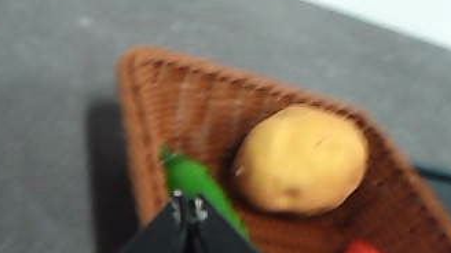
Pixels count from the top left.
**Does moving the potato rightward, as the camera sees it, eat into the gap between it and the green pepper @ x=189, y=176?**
no

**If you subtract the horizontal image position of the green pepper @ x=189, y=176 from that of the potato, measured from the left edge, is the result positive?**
yes

